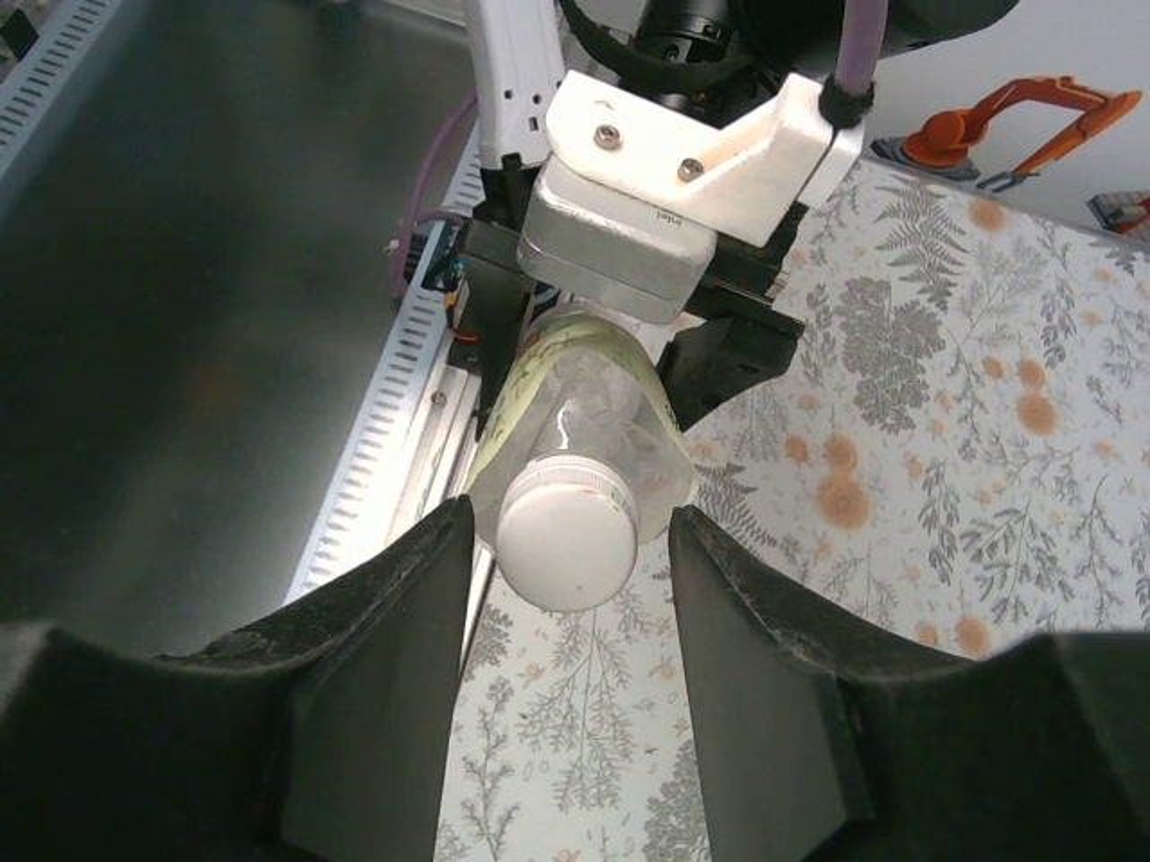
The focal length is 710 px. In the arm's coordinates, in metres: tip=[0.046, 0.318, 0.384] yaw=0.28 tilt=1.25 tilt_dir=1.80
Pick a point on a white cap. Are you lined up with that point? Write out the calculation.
White cap: at (568, 534)
Spot straight below the gripper: (570, 519)
Gap right in the image ≈ -0.001 m
Gap up in the image ≈ -0.004 m
Image right, in the arm's axes = (cos(yaw), sin(yaw)) = (cos(0.28), sin(0.28)) = (0.961, 0.276)
Image up, in the arm's axes = (-sin(yaw), cos(yaw)) = (-0.276, 0.961)
Move = gap right · image right + gap up · image up = -0.001 · (0.961, 0.276) + (-0.004) · (-0.276, 0.961) = (0.000, -0.004) m
Goal = tip + move = (0.046, 0.318) + (0.000, -0.004) = (0.046, 0.314) m
Distance to move = √(0.000² + (-0.004)²) = 0.004 m
Lined up (within 0.02 m)? 0.004 < 0.02, so yes
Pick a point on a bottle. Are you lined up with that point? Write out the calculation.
Bottle: at (581, 476)
Spot straight below the gripper: (570, 519)
Gap right in the image ≈ 0.001 m
Gap up in the image ≈ 0.007 m
Image right, in the arm's axes = (cos(yaw), sin(yaw)) = (cos(0.28), sin(0.28)) = (0.961, 0.276)
Image up, in the arm's axes = (-sin(yaw), cos(yaw)) = (-0.276, 0.961)
Move = gap right · image right + gap up · image up = 0.001 · (0.961, 0.276) + 0.007 · (-0.276, 0.961) = (-0.001, 0.007) m
Goal = tip + move = (0.046, 0.318) + (-0.001, 0.007) = (0.045, 0.325) m
Distance to move = √((-0.001)² + 0.007²) = 0.007 m
Lined up (within 0.02 m)? 0.007 < 0.02, so yes
